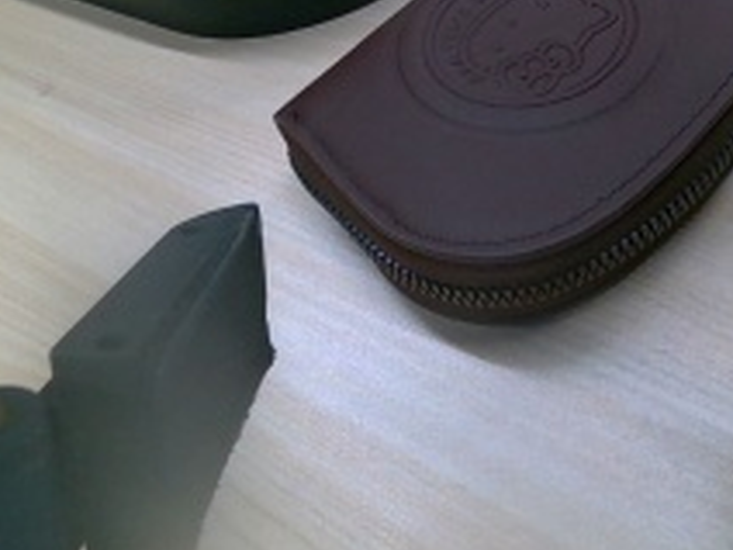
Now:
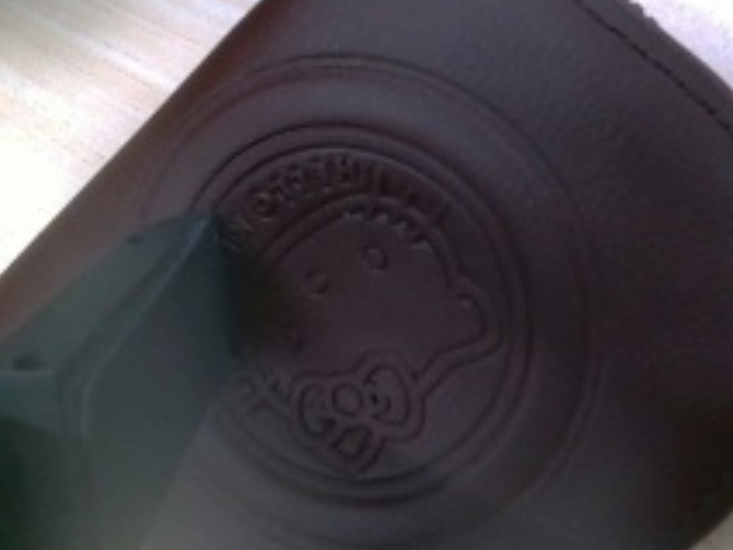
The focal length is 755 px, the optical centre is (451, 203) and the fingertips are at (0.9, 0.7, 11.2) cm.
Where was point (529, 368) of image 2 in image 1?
[638, 25]
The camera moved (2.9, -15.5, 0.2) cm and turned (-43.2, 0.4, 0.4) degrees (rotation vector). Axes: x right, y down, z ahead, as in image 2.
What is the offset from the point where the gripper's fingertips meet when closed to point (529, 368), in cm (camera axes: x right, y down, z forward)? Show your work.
Same point in image 1: (638, 25)
Lens distortion: small
Without the rotation = (638, 25) rotated by (43.2, -0.4, -0.4) degrees = (767, -937)
Disparity in y = -937 - 368 = -1305 px
Pixels from centre = -937 - 203 = -1140 px
Depth = (focal length · move down - pixels from centre · move ahead) / disparity = (755 · (-15.5) - (-1140) · 0.2) / (-1305) = (-11702.5 - (-228)) / (-1305) = -11474.5 / (-1305) = 8.8 cm
Right of the camera = (x - centre x) · depth / focal length = (529 - 451) · 8.8 / 755 = 0.9 cm
Down from the camera = (y - centre y) · depth / focal length = (368 - 203) · 8.8 / 755 = 1.9 cm
From the fingertips = (right, down, depth) - fingertips = (0.9, 1.9, 8.8) - (0.9, 0.7, 11.2) = (0.0, 1.2, -2.4) cm
Is that point where the fingertips would close? maybe
